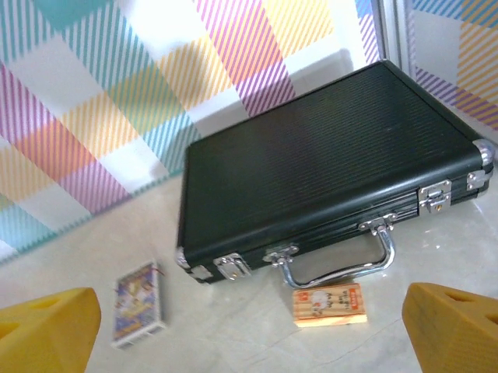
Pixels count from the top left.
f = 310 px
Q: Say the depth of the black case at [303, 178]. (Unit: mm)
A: around 300 mm
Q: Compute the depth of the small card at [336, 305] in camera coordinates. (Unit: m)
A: around 0.257 m
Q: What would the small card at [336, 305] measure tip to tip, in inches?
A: around 2.3 in
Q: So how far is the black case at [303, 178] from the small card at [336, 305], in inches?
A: around 4.6 in
